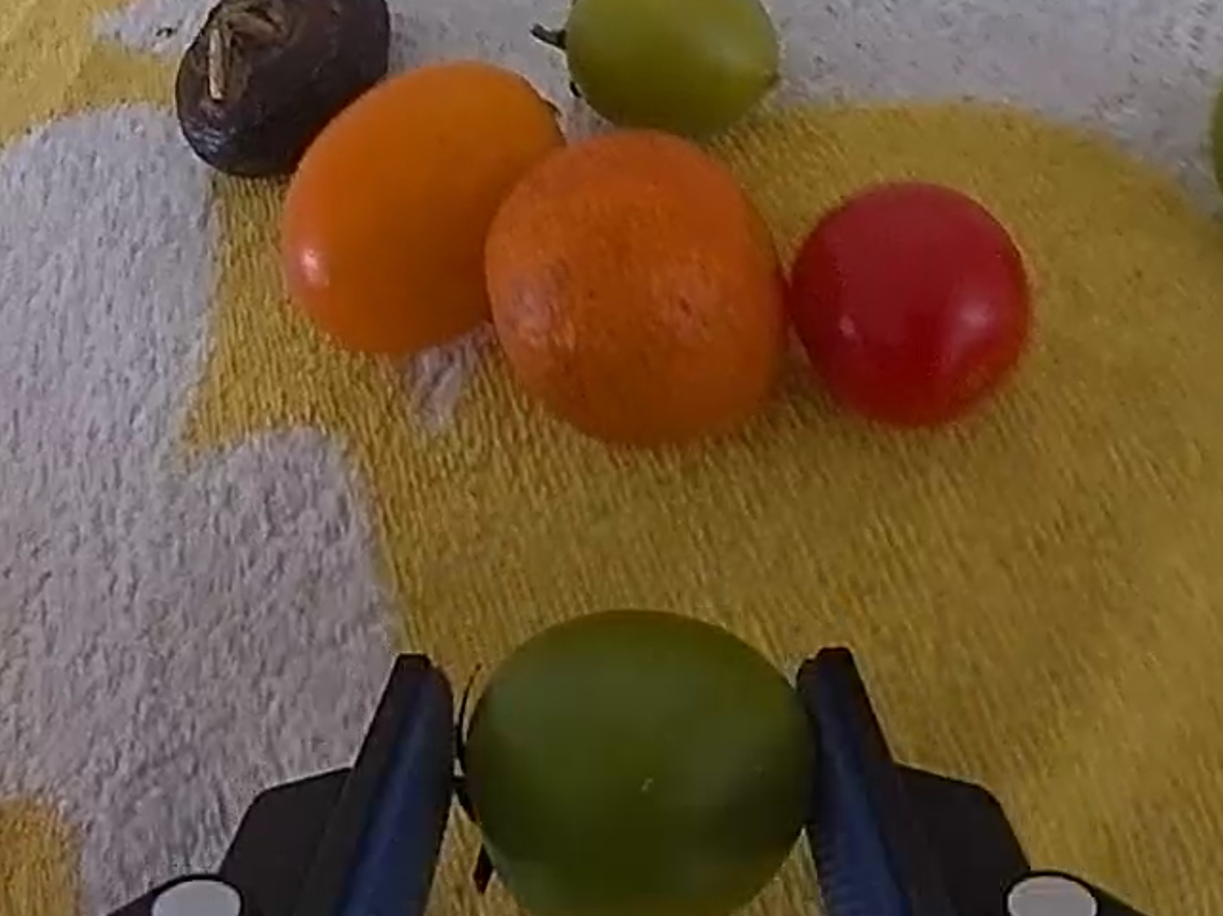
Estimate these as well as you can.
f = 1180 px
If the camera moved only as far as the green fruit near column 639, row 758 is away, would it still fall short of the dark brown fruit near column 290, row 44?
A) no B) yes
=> B
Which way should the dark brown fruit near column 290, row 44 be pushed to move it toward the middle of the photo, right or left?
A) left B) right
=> B
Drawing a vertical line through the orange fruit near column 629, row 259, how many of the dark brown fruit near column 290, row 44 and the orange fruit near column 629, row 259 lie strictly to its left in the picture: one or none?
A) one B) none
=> A
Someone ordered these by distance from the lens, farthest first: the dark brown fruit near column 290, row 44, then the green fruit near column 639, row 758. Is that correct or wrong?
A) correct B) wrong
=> A
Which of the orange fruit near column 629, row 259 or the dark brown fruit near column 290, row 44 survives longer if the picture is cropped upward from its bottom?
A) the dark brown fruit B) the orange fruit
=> A
